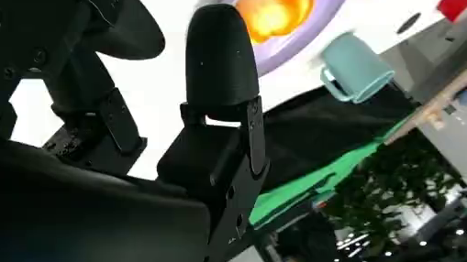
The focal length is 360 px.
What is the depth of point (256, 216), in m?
1.033
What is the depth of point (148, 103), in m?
0.391
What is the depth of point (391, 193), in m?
3.830
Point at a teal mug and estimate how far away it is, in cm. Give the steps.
Pixel: (357, 69)
Endpoints: (327, 46), (374, 94)
Size in pixels = sqrt((374 - 327)^2 + (94 - 46)^2) = 67 px
Physical size: about 11.2 cm
Distance = focal length * physical size / size in pixels = 360 * 11.2 / 67 = 60.2 cm
